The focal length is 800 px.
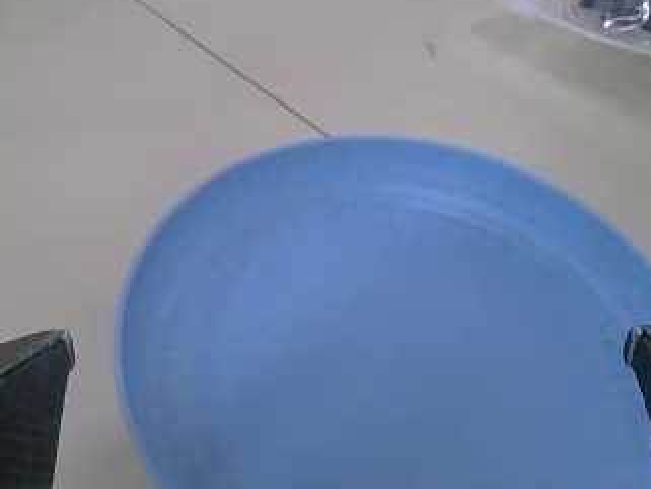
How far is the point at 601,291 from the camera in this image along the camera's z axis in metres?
0.317

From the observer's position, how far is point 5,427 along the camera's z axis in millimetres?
76

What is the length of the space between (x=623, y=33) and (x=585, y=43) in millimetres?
78

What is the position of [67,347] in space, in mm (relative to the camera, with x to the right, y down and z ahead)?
(-33, 13, 98)

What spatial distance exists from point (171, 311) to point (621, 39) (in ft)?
0.836

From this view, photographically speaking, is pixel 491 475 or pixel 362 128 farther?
pixel 362 128

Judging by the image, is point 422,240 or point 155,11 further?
point 155,11

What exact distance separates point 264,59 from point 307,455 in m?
0.227

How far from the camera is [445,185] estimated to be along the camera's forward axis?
13.28 inches

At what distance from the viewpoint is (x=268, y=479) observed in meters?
0.241

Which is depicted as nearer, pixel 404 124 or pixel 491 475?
pixel 491 475

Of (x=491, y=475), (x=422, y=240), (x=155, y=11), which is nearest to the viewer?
(x=491, y=475)

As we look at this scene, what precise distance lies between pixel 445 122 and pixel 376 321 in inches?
5.58

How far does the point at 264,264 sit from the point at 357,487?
0.315 feet

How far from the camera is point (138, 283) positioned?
272 mm

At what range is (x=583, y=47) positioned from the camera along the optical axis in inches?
18.60

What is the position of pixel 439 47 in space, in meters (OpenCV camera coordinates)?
(0.060, -0.105, 0.448)

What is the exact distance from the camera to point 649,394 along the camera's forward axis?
10.2 centimetres

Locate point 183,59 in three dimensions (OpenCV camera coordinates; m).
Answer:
(-0.071, -0.091, 0.399)

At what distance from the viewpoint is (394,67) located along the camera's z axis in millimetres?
428

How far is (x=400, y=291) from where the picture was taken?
31.3cm

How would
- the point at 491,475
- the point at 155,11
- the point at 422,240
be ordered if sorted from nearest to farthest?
the point at 491,475 < the point at 422,240 < the point at 155,11

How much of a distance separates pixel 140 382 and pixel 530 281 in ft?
0.528
